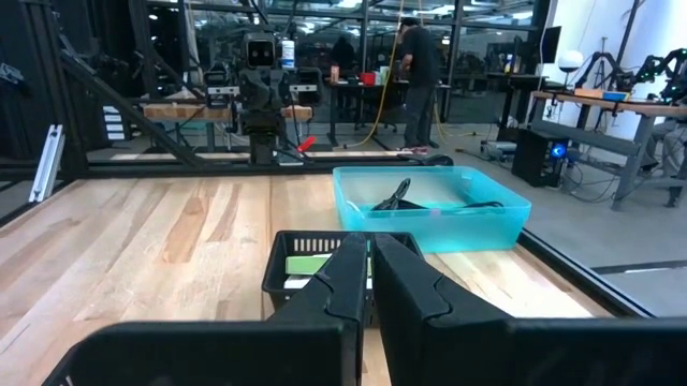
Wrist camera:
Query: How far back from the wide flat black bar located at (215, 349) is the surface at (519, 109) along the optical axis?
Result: about 3.62 m
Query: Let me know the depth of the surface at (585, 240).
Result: about 2.16 m
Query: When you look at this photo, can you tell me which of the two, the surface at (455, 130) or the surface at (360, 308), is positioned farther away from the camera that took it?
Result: the surface at (455, 130)
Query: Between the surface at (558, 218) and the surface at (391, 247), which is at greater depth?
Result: the surface at (558, 218)
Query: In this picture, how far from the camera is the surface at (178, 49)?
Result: about 3.51 m
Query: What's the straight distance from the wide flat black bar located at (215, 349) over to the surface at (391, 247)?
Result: about 0.06 m
